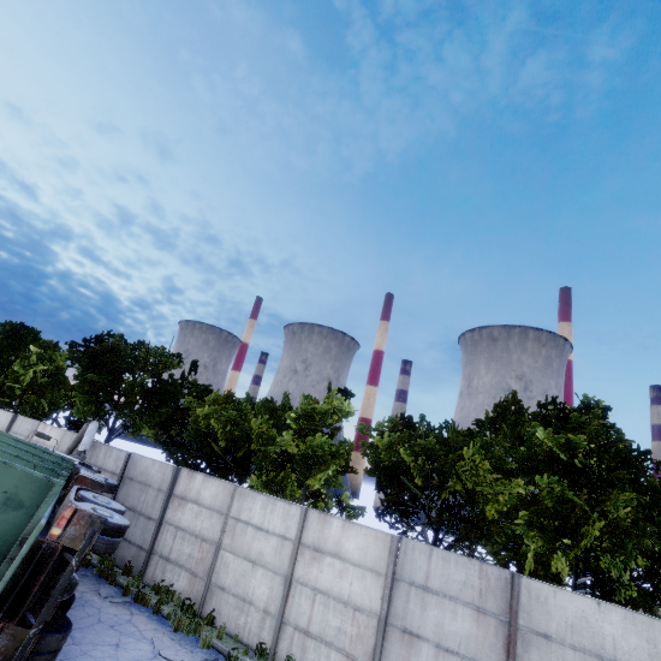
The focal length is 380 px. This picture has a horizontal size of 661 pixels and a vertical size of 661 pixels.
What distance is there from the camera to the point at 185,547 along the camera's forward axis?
41.5 ft

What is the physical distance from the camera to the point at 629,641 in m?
7.36

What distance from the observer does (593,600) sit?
7.80 m

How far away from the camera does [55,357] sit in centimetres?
2794

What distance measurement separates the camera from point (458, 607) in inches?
349

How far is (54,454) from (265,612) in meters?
7.62

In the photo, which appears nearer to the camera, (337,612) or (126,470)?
(337,612)

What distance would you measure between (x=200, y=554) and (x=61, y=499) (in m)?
4.47

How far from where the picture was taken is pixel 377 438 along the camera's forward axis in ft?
48.0

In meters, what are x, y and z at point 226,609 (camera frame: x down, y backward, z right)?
(8.12, -11.14, -3.02)

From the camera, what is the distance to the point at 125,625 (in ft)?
32.5

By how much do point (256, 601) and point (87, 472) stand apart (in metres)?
6.22

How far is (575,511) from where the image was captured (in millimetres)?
9932

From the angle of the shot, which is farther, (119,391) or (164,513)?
(119,391)

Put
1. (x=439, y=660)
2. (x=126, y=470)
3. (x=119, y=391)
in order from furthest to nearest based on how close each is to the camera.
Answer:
(x=119, y=391) → (x=126, y=470) → (x=439, y=660)

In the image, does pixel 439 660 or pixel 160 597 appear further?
pixel 160 597

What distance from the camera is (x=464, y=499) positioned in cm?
1266

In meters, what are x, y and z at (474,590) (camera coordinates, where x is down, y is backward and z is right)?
(5.96, -8.90, 3.26)

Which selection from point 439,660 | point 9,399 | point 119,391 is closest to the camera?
point 439,660

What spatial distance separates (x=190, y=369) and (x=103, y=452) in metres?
7.70

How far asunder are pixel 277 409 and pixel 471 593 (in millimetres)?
11399

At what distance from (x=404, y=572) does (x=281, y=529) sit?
367 cm

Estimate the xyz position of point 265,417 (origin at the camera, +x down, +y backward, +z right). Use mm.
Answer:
(3484, -15079, -2588)
